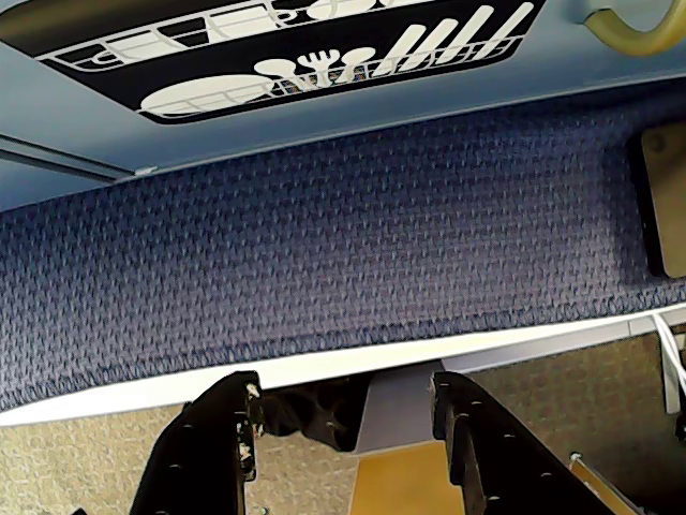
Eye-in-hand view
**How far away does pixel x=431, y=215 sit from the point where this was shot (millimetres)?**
Around 329 mm.

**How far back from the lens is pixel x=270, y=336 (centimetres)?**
Around 33.6 cm.

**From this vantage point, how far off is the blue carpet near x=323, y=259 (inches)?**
Around 13.0 in.

